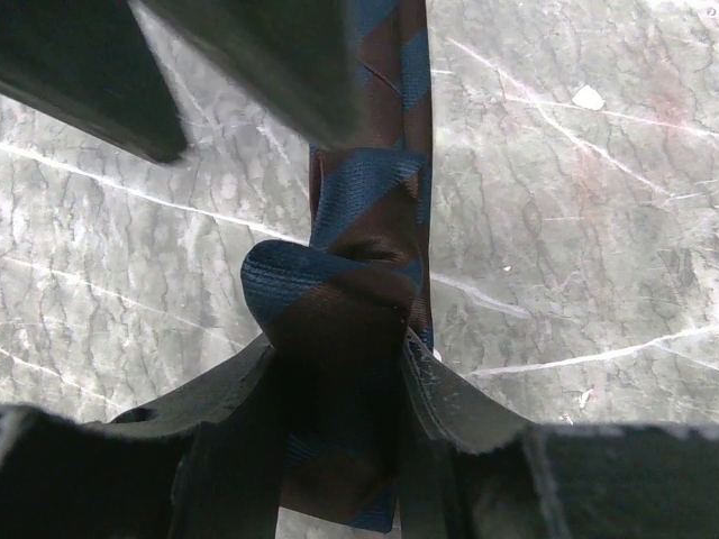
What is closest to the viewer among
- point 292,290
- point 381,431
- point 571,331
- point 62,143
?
point 292,290

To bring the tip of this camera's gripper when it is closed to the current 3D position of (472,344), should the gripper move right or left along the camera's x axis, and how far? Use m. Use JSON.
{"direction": "right", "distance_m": 0.041}

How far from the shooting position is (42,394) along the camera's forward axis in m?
0.174

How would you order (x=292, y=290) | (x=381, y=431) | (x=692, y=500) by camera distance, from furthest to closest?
1. (x=381, y=431)
2. (x=292, y=290)
3. (x=692, y=500)

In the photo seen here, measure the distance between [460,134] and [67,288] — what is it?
15.7cm

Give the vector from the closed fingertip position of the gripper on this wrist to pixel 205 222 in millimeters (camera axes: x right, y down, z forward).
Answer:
(-53, -36, 32)

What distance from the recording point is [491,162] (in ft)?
0.556

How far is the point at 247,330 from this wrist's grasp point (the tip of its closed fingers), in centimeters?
3.8

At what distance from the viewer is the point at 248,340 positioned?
0.546 feet

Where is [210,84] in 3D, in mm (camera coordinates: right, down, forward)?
(-61, -75, 198)

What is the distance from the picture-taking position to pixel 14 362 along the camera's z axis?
0.587ft

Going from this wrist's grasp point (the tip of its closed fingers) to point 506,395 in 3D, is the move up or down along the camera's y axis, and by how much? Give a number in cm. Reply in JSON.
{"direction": "down", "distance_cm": 2.0}

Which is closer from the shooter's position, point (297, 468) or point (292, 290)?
point (292, 290)

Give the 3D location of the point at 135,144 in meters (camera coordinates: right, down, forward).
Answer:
(-0.058, -0.033, 0.126)

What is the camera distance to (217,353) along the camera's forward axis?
16.7 centimetres

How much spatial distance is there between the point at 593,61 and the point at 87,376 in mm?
214

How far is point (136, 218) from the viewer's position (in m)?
0.187

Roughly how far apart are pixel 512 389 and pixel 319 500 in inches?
2.59

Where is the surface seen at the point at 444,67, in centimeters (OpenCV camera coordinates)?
(3.2, -7.6, 18.2)

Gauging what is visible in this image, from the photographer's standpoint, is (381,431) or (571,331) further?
(571,331)

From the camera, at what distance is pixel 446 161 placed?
0.565ft

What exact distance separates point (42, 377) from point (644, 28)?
0.253 meters

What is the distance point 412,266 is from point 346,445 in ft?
0.175

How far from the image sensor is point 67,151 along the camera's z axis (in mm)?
201

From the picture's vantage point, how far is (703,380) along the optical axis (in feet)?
0.460

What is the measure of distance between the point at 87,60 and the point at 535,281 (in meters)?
0.138

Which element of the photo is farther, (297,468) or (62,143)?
(62,143)
